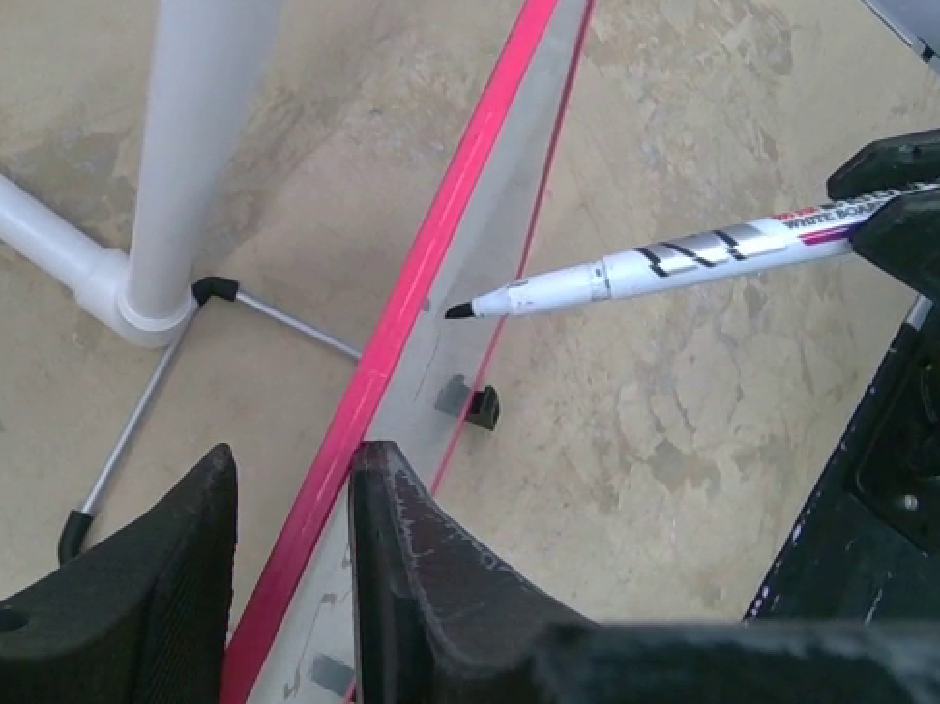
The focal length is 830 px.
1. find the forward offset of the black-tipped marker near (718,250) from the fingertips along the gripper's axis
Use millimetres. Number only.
38
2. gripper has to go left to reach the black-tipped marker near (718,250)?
no
